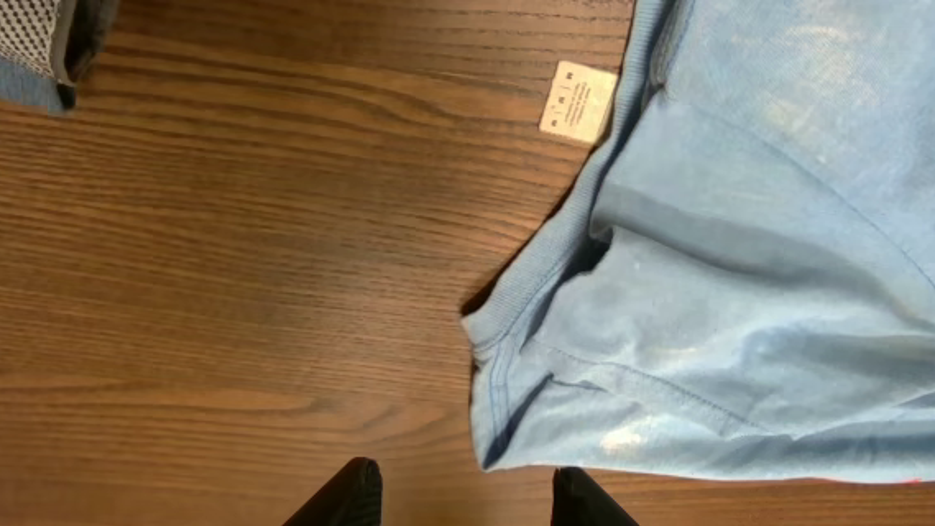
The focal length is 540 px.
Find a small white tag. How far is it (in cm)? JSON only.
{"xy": [575, 112], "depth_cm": 20.3}
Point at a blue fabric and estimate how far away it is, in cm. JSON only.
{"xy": [761, 350], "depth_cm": 26.5}
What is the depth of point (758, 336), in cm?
26.0
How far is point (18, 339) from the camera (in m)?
0.25
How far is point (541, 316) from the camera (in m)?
0.25
